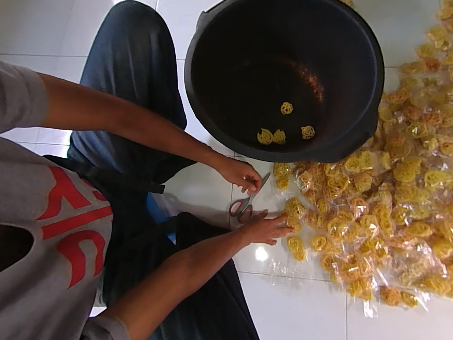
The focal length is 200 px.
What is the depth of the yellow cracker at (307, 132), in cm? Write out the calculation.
Edges: (301, 132), (315, 132)
Real size ≈ 5.2 cm
Apparent size = 315 - 301 = 14 px
Depth = focal length × real size / apparent size = 200 × 5.2 / 14 = 74.3 cm
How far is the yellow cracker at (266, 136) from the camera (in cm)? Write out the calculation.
Edges: (264, 128), (264, 144)
Real size ≈ 5.8 cm
Apparent size = 144 - 128 = 16 px
Depth = focal length × real size / apparent size = 200 × 5.8 / 16 = 72.5 cm
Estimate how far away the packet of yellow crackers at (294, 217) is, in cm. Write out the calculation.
Edges: (294, 197), (294, 232)
Real size ≈ 11.8 cm
Apparent size = 232 - 197 = 35 px
Depth = focal length × real size / apparent size = 200 × 11.8 / 35 = 67.4 cm
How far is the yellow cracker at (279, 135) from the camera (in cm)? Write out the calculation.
Edges: (279, 129), (279, 144)
Real size ≈ 5.3 cm
Apparent size = 144 - 129 = 15 px
Depth = focal length × real size / apparent size = 200 × 5.3 / 15 = 70.7 cm
